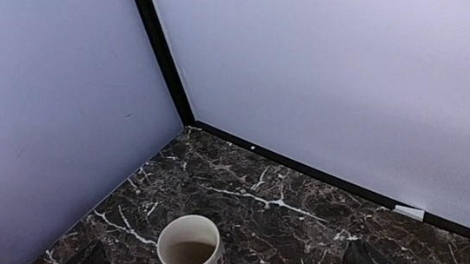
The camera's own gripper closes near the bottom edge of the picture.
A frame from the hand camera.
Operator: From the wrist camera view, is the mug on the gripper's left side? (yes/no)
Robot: yes
